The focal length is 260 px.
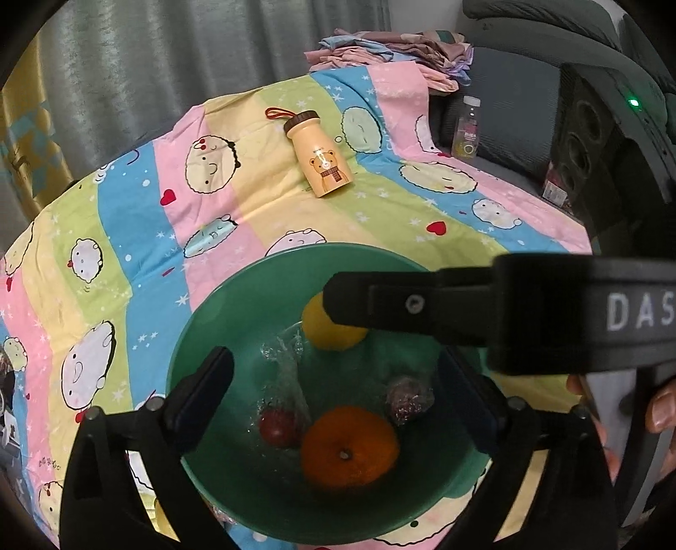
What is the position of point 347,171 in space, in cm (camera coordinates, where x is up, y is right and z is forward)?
(16.3, 1.3, 38.0)

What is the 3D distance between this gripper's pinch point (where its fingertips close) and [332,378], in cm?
8.9

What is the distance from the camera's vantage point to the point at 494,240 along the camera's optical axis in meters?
0.30

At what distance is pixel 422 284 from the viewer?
7.3 cm

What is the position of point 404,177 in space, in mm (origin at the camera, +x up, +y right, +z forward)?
(183, 120, 441)

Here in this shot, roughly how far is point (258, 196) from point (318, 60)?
0.43 metres

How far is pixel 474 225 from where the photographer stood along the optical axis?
1.060 feet

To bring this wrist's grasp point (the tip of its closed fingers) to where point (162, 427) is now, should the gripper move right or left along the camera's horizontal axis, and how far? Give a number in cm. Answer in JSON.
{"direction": "left", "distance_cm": 5.6}

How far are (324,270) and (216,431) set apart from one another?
0.15 meters

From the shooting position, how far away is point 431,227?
12.81 inches

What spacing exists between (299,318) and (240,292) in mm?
60

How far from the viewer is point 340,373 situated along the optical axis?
0.681 ft

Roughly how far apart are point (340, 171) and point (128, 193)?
0.35 metres

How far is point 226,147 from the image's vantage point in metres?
0.35

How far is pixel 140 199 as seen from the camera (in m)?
0.31

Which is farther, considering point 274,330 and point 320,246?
point 274,330

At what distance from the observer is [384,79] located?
426 millimetres

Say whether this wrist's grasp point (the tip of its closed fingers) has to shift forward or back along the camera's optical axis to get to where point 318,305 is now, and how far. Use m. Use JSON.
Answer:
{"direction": "forward", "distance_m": 0.071}

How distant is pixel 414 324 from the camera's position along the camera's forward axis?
0.07m

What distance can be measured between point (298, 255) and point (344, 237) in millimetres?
129

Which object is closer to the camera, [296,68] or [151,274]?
[151,274]

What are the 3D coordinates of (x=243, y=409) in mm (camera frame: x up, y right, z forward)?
(-108, -78, 181)

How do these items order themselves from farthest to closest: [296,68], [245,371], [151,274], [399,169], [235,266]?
[296,68] → [399,169] → [151,274] → [235,266] → [245,371]

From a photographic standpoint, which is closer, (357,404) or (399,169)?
(357,404)

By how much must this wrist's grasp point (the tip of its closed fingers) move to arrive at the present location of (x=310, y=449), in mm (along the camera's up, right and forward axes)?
(-69, -17, 1)

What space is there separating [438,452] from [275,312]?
0.17m

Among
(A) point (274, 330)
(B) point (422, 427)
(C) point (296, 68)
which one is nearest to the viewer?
(B) point (422, 427)
